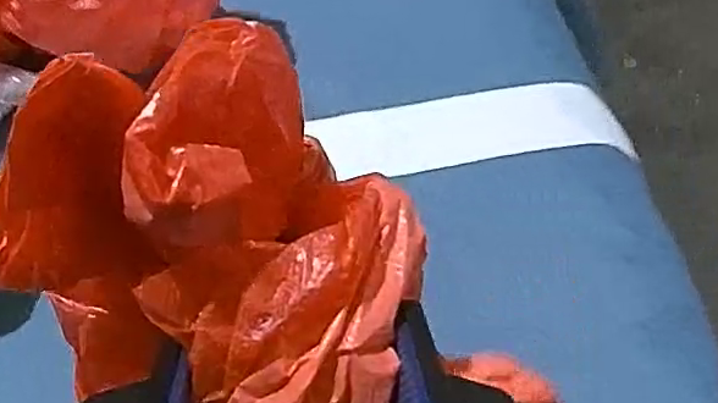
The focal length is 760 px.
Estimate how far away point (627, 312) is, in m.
0.174
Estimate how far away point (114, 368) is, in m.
0.121
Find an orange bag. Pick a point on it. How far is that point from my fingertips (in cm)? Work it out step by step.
Where the fingertips would meet: at (305, 347), depth ~ 12.9 cm
Orange bag: at (187, 213), depth ~ 11.1 cm
Ahead = object depth - fingertip depth = 11.1 - 12.9 = -1.8 cm
Right of the fingertips ~ -1.8 cm
Down from the fingertips ~ -2.6 cm
Distance = sqrt(ahead**2 + right**2 + down**2) = sqrt((-1.8)**2 + (-1.8)**2 + (-2.6)**2) = 3.6 cm
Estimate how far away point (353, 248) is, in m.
0.115
